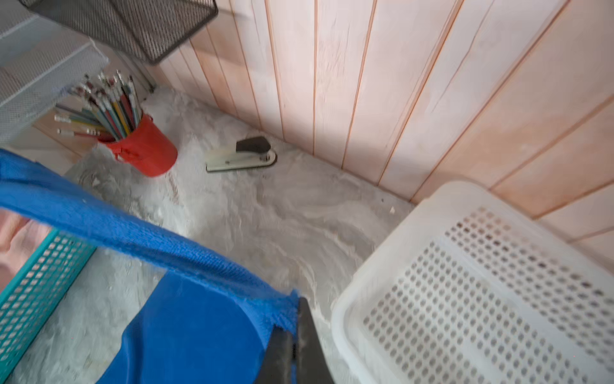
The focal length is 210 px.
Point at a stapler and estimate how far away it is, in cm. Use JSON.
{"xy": [250, 154], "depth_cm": 43.2}
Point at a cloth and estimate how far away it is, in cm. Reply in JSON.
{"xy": [190, 339], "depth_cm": 33.8}
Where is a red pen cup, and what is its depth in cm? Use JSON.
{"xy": [145, 149], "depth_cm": 42.8}
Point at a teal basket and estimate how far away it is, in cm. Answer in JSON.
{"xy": [52, 267], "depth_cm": 35.1}
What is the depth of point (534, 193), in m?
0.271
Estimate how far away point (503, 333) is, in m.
0.296
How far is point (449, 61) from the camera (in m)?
0.219
